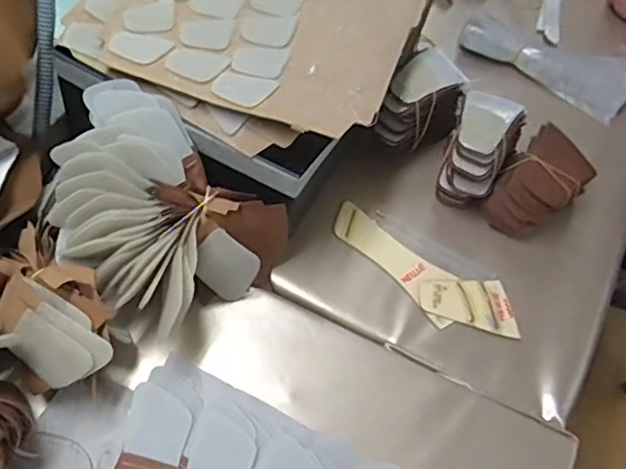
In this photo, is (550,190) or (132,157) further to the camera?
(550,190)

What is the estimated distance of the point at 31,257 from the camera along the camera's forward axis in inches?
16.75

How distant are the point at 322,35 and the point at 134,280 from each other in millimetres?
268

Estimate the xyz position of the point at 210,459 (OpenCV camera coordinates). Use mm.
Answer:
(-78, 171, 432)

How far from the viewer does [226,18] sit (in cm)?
51.8

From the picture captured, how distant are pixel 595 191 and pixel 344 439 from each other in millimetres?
374

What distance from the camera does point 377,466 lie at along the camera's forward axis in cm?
45.0

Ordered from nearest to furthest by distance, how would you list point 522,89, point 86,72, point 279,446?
point 279,446, point 86,72, point 522,89

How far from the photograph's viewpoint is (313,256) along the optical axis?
0.56m

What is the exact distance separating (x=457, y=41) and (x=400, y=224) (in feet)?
0.86

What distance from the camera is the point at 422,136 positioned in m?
0.61

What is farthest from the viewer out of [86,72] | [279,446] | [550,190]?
[550,190]

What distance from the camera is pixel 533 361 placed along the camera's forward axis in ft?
1.78

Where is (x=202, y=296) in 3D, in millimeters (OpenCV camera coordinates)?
(-99, 56, 519)

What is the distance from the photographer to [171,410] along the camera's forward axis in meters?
0.45

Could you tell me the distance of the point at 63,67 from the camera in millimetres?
496

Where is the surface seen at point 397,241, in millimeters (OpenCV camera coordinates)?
(79, 8, 587)

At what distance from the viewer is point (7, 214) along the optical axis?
16.97 inches

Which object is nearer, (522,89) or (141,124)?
(141,124)

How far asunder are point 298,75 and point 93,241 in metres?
0.21

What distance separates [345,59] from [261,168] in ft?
0.41

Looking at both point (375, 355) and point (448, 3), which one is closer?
point (375, 355)

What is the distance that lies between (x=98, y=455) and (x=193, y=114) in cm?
27.7
